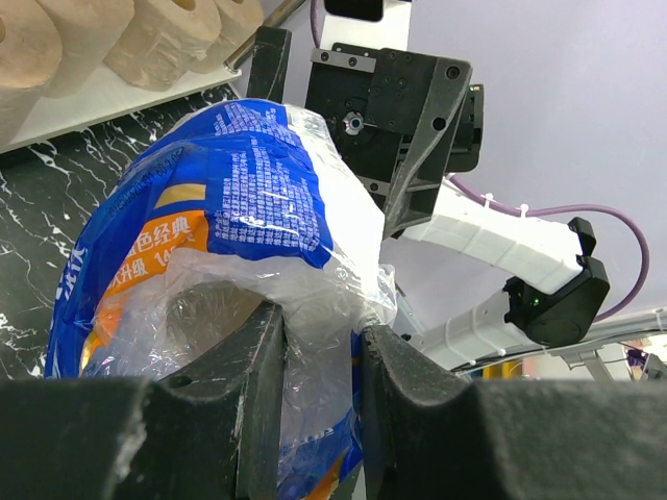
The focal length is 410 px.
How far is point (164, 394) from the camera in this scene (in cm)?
4.0

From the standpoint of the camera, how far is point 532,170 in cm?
68.6

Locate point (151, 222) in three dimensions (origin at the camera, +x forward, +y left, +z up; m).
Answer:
(0.114, 0.049, 0.009)

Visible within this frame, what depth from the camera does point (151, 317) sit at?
0.367 ft

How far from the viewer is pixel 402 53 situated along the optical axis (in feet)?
0.847

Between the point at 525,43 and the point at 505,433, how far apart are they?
697 millimetres

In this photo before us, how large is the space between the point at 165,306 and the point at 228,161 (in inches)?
1.85

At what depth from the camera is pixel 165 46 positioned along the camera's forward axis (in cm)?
45.1

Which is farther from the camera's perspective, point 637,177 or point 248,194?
point 637,177

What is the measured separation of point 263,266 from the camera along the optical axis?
4.51 inches

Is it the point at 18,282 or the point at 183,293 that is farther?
the point at 18,282

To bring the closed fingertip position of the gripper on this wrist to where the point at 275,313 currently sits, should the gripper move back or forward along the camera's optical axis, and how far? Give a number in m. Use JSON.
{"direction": "back", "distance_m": 0.028}

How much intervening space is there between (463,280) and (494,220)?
1.675ft

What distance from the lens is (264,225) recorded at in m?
0.112

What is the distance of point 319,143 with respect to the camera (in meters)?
0.159

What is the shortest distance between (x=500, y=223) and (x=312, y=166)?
317 mm

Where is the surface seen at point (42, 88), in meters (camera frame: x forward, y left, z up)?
(0.309, 0.218, 0.126)

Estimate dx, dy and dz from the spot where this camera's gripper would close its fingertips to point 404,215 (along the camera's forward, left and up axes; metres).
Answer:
(0.111, -0.052, 0.043)

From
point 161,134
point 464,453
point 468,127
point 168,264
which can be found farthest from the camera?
point 161,134

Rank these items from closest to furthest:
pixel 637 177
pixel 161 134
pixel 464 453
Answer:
pixel 464 453
pixel 161 134
pixel 637 177

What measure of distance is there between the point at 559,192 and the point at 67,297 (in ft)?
2.460

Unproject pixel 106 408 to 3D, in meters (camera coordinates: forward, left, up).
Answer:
(0.032, 0.017, -0.012)

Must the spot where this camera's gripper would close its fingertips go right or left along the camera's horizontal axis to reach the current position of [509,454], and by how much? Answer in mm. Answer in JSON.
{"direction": "right", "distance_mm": 16}

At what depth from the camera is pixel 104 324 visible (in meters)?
0.114

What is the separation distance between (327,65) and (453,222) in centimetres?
20.0

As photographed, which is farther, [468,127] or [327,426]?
[468,127]

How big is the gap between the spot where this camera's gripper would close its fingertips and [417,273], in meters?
0.798
